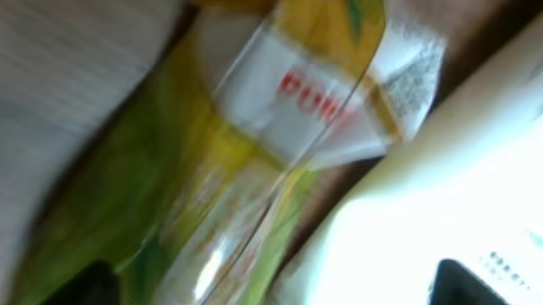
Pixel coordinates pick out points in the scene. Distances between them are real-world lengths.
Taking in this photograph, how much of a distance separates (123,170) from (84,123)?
21 millimetres

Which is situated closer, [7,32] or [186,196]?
[186,196]

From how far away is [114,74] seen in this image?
13.4 centimetres

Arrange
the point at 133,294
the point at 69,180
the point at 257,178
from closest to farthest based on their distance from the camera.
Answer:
the point at 257,178, the point at 133,294, the point at 69,180

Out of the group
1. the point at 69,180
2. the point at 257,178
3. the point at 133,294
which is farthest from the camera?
the point at 69,180

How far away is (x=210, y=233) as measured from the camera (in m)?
0.103

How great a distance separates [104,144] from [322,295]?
0.073 metres

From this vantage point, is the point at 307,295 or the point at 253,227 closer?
the point at 253,227

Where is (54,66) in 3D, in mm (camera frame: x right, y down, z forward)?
(-53, -21, 131)

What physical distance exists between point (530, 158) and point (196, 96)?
0.073m

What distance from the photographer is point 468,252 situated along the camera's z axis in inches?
5.33

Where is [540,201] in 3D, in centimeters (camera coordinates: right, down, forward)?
(5.9, 1.1, 12.2)

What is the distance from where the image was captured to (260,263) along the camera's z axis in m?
0.117

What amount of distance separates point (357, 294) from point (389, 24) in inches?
3.23

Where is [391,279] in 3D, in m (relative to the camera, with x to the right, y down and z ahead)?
(0.031, 0.033, 0.147)

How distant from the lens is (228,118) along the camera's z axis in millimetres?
94

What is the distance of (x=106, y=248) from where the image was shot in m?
0.127

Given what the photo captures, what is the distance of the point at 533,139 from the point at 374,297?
0.061 m

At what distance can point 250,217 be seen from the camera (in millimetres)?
102

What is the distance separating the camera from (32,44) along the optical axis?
0.419 feet

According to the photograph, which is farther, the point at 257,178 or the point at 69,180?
the point at 69,180

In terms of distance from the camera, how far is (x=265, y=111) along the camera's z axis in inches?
3.66

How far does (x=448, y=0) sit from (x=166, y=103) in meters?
0.072
